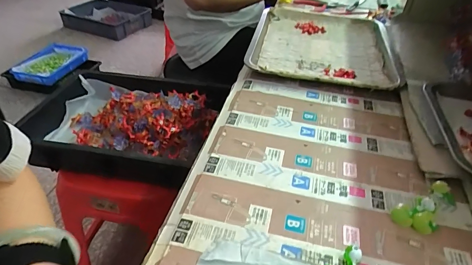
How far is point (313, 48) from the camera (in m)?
0.620
